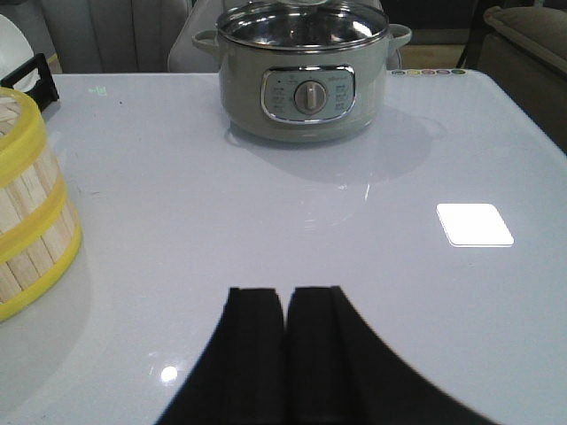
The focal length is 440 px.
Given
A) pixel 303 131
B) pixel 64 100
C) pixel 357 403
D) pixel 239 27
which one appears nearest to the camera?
pixel 357 403

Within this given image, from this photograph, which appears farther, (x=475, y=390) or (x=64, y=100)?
(x=64, y=100)

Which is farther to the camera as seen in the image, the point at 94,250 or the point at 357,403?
the point at 94,250

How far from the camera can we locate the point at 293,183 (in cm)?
54.3

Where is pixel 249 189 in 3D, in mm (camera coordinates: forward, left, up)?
(537, 38, 16)

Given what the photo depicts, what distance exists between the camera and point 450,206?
0.499m

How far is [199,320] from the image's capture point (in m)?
0.379

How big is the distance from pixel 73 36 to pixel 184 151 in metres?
1.023

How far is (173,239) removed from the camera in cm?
46.5

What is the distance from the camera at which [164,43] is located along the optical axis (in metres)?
1.372

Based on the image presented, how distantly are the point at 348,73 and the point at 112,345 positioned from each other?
398 mm

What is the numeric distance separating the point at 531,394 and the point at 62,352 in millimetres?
362

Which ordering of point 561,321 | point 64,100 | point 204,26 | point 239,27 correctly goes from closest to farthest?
1. point 561,321
2. point 239,27
3. point 64,100
4. point 204,26

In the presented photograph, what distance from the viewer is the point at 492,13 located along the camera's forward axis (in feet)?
4.932

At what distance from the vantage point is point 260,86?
0.554 meters

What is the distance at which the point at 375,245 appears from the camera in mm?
446

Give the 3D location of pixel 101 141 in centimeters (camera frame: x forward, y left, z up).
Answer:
(64.1, 26.1, 8.9)

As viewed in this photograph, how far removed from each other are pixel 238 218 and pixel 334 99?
0.645 feet

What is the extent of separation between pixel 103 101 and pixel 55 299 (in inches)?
17.57

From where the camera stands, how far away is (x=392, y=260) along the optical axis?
42.8 cm

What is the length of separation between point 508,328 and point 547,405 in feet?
0.219

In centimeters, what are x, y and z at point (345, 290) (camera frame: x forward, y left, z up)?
(39.6, -5.9, -8.0)

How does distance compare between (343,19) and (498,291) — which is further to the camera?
(343,19)
